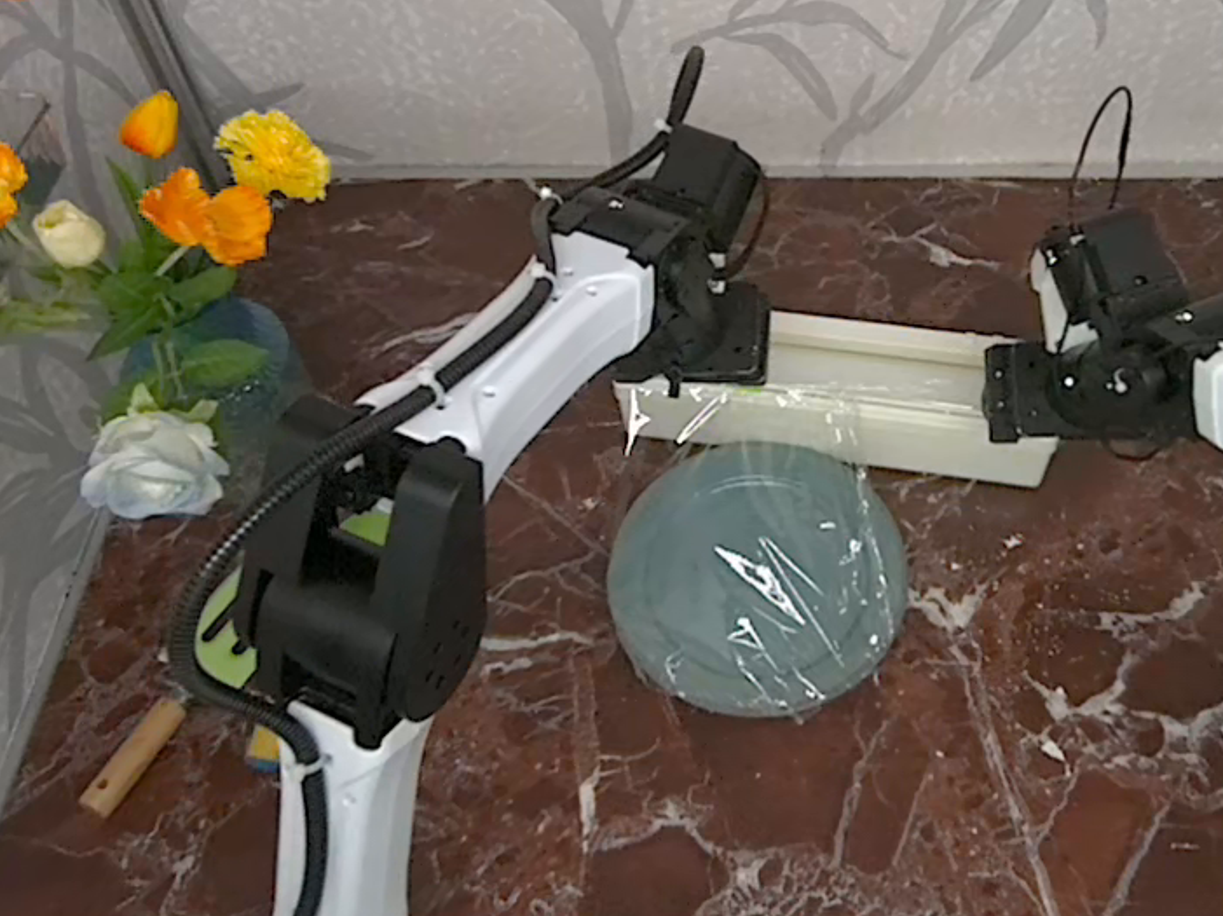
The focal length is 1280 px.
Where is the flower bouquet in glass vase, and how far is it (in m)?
(166, 297), 0.854 m
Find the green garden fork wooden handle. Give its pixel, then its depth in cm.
(149, 735), 87.0 cm
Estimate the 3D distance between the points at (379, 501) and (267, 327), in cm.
45.3
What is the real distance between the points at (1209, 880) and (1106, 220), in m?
0.437
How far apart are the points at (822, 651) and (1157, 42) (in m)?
0.632
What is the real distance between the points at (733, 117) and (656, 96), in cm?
7.5
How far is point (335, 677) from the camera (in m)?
0.548
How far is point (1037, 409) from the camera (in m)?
0.860
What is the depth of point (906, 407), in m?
0.969
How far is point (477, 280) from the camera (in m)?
1.159
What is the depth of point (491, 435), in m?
0.568
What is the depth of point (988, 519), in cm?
100.0
